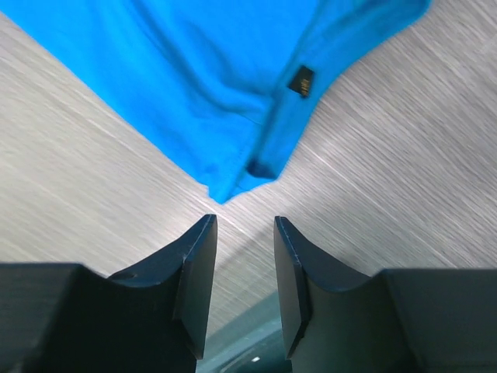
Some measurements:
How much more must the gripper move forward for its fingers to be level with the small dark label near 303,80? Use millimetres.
100 mm
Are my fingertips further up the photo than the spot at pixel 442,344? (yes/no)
yes
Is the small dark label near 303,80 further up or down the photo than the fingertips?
up
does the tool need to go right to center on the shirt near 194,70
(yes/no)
no
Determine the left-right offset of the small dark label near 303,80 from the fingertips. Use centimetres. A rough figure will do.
right 4 cm
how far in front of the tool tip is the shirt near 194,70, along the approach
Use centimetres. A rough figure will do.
11 cm
